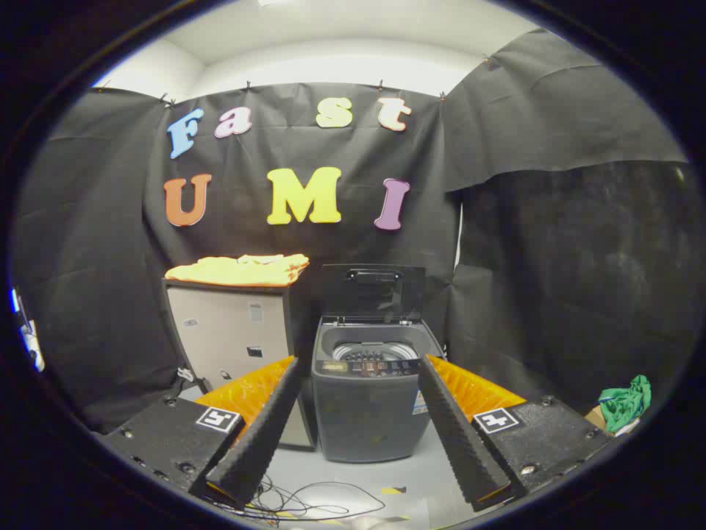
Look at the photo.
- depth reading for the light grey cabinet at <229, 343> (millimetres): 509
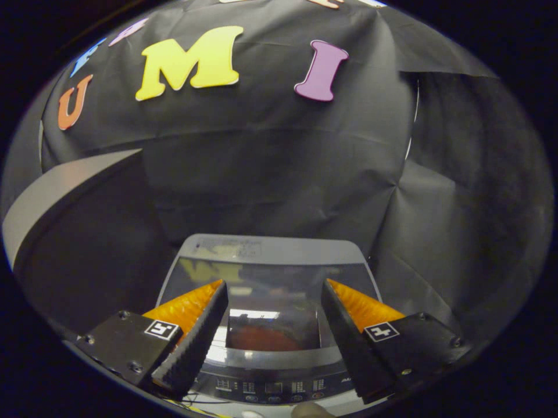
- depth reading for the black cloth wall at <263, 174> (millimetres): 432
